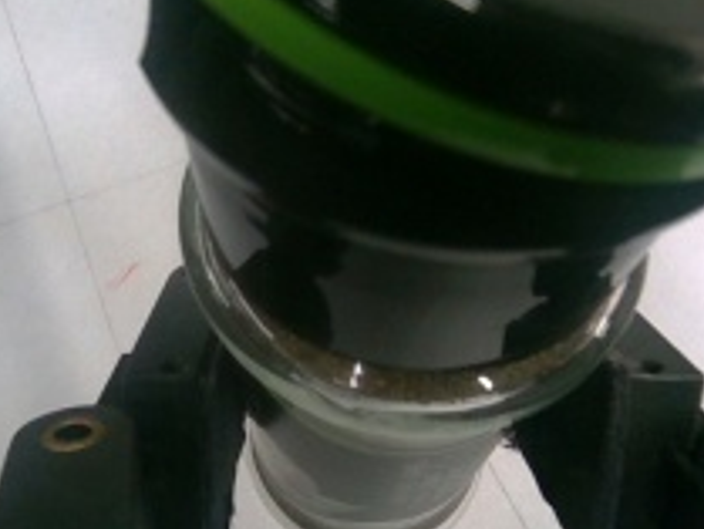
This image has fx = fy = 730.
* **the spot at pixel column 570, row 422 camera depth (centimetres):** 8.5
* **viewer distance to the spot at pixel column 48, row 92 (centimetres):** 29.6
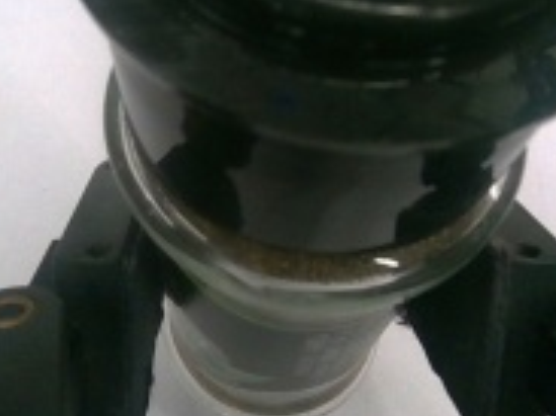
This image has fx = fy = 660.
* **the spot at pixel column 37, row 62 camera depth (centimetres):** 18.2
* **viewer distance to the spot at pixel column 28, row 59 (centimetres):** 18.2
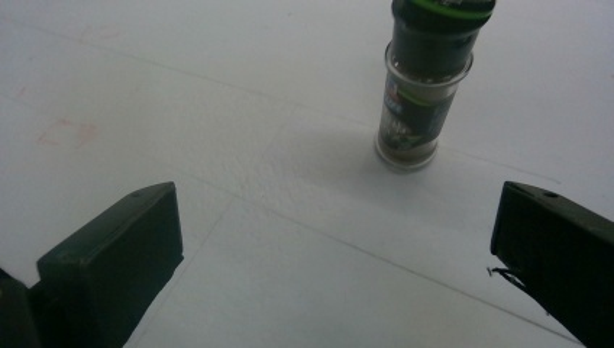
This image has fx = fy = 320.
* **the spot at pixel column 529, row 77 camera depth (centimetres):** 24.7
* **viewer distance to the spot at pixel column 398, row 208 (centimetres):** 19.9
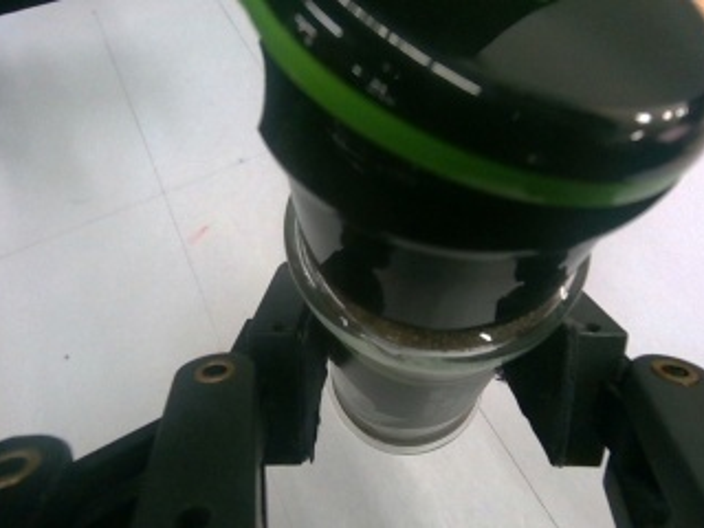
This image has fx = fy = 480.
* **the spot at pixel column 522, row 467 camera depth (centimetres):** 19.3
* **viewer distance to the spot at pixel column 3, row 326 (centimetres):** 25.0
